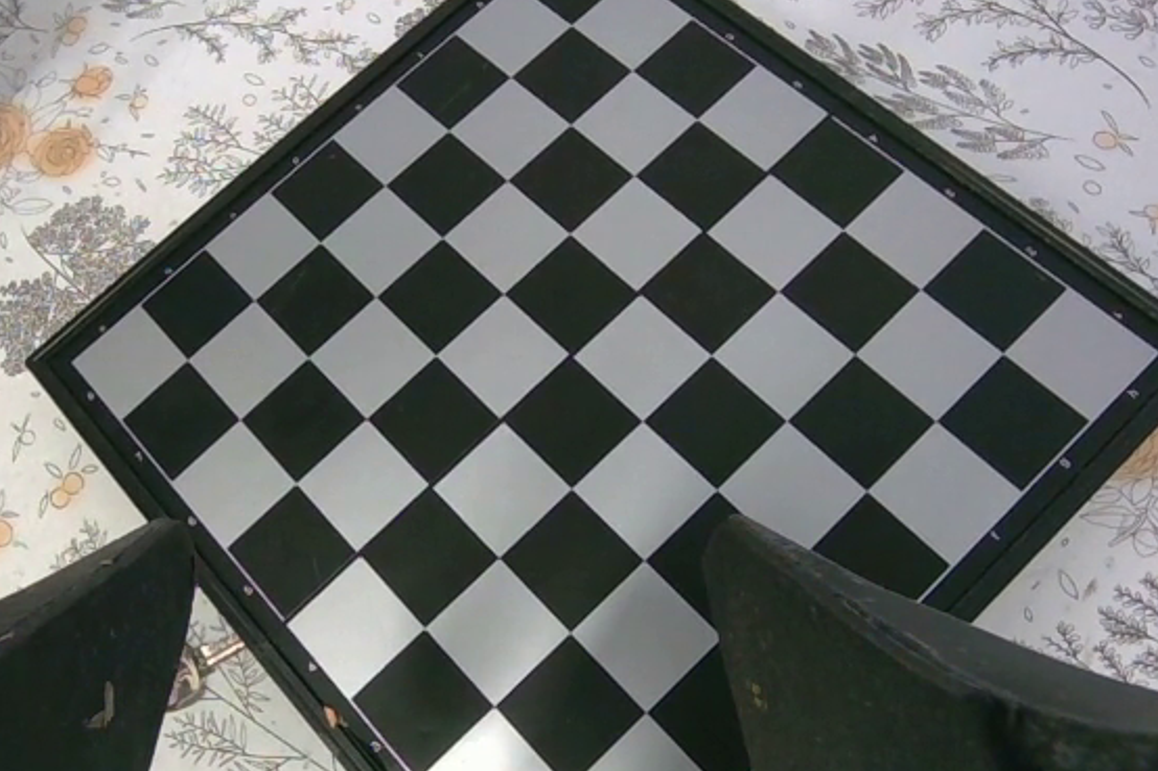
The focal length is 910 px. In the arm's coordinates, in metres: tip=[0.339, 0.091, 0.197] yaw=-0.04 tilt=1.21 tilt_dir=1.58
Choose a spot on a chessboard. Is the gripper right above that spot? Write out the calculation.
Chessboard: at (603, 299)
Spot straight below the gripper: (525, 639)
Error right in the picture ~ 0.033 m
Error up in the picture ~ 0.124 m
Picture right, in the arm's axes = (cos(yaw), sin(yaw)) = (cos(-0.04), sin(-0.04)) = (0.999, -0.040)
Picture up, in the arm's axes = (-sin(yaw), cos(yaw)) = (0.040, 0.999)
Move = error right * picture right + error up * picture up = 0.033 * (0.999, -0.040) + 0.124 * (0.040, 0.999) = (0.038, 0.123) m
Goal = tip + move = (0.339, 0.091) + (0.038, 0.123) = (0.377, 0.214) m
Distance to move = sqrt(0.038**2 + 0.123**2) = 0.129 m
Lined up (within 0.02 m)? 0.129 >= 0.02, so no
